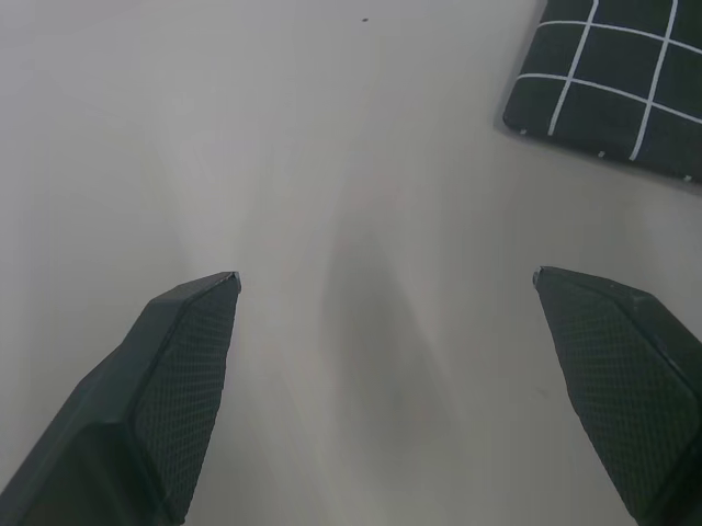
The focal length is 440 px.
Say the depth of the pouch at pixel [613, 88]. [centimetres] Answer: 18.7
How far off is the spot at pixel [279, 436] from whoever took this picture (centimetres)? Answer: 12.8
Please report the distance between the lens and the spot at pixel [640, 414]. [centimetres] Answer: 6.6
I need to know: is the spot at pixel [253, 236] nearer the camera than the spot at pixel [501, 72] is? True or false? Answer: True.
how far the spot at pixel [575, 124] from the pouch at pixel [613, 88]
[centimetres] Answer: 2.6
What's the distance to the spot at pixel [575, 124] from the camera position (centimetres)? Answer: 18.3
